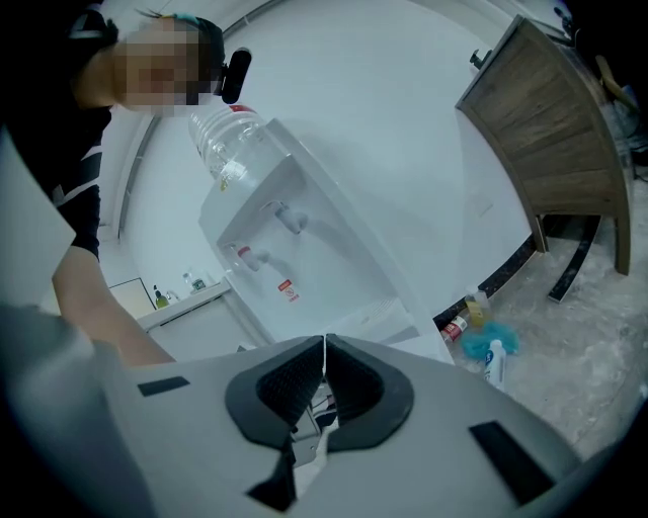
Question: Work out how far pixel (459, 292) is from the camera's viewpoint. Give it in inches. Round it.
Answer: 20 in

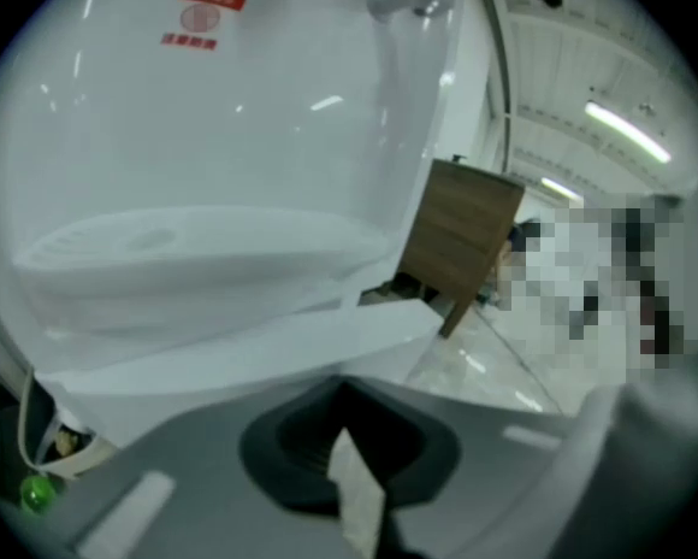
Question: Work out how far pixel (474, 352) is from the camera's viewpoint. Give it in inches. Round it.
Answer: 31 in

